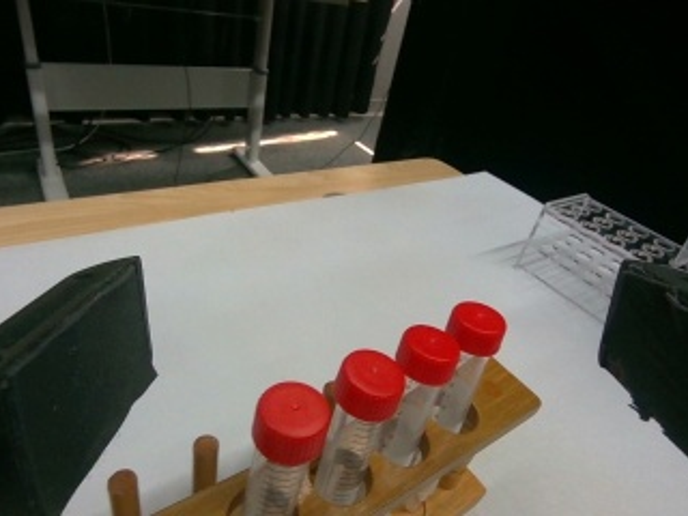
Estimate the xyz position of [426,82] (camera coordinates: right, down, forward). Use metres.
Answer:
(0.265, -0.562, 1.503)

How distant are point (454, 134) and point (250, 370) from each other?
4.482ft

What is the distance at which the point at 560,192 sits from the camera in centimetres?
119.8

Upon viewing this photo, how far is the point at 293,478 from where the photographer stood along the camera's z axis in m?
0.130

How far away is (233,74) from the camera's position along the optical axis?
1727 mm

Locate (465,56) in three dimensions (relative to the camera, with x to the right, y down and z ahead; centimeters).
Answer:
(35.3, -58.6, 136.8)

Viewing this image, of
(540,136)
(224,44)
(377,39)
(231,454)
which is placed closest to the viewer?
(231,454)

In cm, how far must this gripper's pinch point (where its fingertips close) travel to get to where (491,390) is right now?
12.7

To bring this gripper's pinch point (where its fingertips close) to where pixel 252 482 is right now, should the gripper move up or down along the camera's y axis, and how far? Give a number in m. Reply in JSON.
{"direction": "down", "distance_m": 0.058}

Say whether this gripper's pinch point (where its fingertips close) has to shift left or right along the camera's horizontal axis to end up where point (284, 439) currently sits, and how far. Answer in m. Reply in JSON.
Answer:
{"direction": "left", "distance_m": 0.022}

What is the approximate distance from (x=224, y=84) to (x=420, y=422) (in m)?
1.788

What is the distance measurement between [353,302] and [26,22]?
4.758ft

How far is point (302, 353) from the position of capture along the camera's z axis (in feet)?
1.060

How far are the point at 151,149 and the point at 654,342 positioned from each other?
2.077 meters

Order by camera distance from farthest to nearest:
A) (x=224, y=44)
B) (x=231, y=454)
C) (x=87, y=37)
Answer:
(x=224, y=44) > (x=87, y=37) > (x=231, y=454)

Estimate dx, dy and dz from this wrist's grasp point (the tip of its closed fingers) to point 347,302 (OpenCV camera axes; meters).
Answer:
(-0.004, 0.028, 0.265)

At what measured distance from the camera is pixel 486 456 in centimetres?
28.4

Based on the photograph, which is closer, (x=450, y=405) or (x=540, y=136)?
(x=450, y=405)

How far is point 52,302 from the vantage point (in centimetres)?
6.8

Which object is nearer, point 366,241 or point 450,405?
point 450,405

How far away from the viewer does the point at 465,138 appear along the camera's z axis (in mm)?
1478

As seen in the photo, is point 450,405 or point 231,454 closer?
point 450,405

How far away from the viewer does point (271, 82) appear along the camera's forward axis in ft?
7.612

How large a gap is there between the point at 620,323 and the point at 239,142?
2180 mm

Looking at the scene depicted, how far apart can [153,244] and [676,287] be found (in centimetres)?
38.2

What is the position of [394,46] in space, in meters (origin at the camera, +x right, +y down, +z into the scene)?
(0.291, -1.225, 2.703)

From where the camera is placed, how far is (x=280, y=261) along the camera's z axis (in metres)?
0.406
